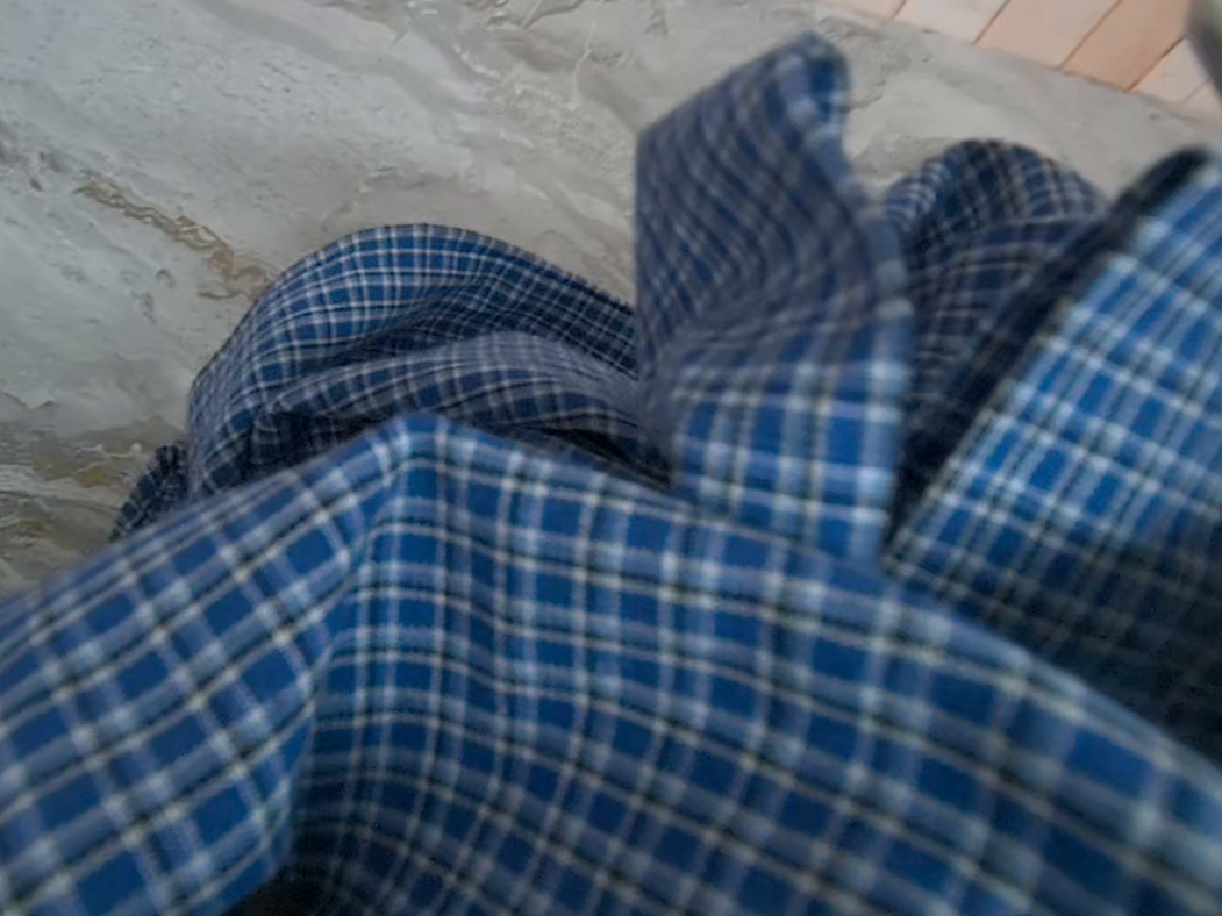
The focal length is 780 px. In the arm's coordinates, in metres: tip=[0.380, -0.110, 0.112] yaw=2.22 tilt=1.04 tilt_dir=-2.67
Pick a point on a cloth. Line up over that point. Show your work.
Cloth: at (590, 630)
Going straight down, the gripper lands at: (370, 909)
Offset right in the picture ~ -0.002 m
Offset up in the picture ~ 0.017 m
Picture right, in the arm's axes = (cos(yaw), sin(yaw)) = (cos(2.22), sin(2.22)) = (-0.605, 0.797)
Picture up, in the arm's axes = (-sin(yaw), cos(yaw)) = (-0.797, -0.605)
Move = offset right * picture right + offset up * picture up = -0.002 * (-0.605, 0.797) + 0.017 * (-0.797, -0.605) = (-0.012, -0.012) m
Target = tip + move = (0.380, -0.110) + (-0.012, -0.012) = (0.368, -0.122) m
Length of the move = sqrt((-0.012)**2 + (-0.012)**2) = 0.017 m
Lined up before moving (within 0.02 m)? 0.017 < 0.02, so yes
